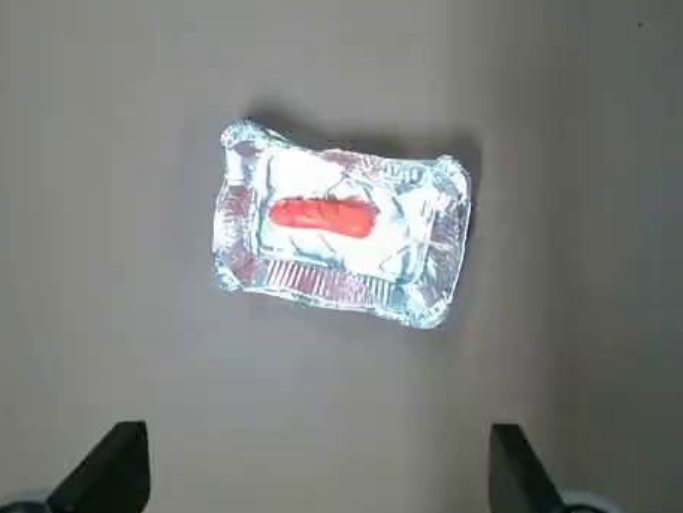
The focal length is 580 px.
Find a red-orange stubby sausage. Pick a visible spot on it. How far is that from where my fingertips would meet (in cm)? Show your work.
Where the fingertips would meet: pixel (323, 433), depth ≈ 15.6 cm
Red-orange stubby sausage: pixel (323, 217), depth ≈ 52.8 cm
Ahead = object depth - fingertip depth = 52.8 - 15.6 = 37.2 cm
Right of the fingertips ≈ -1.9 cm
Down from the fingertips ≈ -7.5 cm
Total distance = √(ahead² + right² + down²) = √(37.2² + (-1.9)² + (-7.5)²) = 38.0 cm
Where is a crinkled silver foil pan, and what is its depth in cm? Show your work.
Location: (419, 296)
Edges: (216, 204), (464, 247)
Size in pixels = √((464 - 216)² + (247 - 204)²) = 252 px
True size ≈ 22.0 cm
Depth = focal length · true size / size in pixels = 580 · 22.0 / 252 = 50.6 cm
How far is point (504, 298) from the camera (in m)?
0.563
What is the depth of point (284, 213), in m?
0.530
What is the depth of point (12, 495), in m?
0.656
